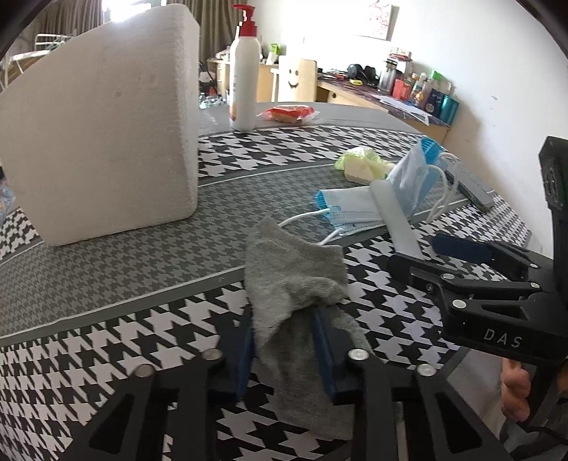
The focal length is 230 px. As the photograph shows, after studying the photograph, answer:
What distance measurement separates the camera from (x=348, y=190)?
0.20m

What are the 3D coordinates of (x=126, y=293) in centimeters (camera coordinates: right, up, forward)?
(-10.7, -4.0, 12.4)

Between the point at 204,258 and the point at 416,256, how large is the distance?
0.540 feet

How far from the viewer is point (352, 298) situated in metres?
0.14

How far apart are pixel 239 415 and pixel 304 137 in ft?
1.09

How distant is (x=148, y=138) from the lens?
120mm

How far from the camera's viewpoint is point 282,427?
83mm

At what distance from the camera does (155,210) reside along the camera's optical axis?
16.0 centimetres

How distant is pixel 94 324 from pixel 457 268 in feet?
0.99

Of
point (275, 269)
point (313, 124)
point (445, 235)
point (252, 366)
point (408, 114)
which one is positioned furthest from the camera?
point (408, 114)

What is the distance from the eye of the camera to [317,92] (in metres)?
0.98

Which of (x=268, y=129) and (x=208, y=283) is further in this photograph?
(x=268, y=129)

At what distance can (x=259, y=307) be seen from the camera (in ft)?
0.37

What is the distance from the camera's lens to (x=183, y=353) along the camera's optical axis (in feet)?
0.34

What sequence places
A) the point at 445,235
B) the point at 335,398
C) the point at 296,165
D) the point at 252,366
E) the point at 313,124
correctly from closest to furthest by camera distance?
the point at 335,398 → the point at 252,366 → the point at 445,235 → the point at 296,165 → the point at 313,124

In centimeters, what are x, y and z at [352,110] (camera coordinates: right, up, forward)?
(17.1, 30.9, 51.0)

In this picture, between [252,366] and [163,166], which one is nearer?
[252,366]

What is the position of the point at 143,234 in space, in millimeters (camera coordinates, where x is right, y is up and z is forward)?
(-115, 0, 163)

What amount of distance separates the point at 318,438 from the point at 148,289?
0.448 ft

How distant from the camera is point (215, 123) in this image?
0.34m

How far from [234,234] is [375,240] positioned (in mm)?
116

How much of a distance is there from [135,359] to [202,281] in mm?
68
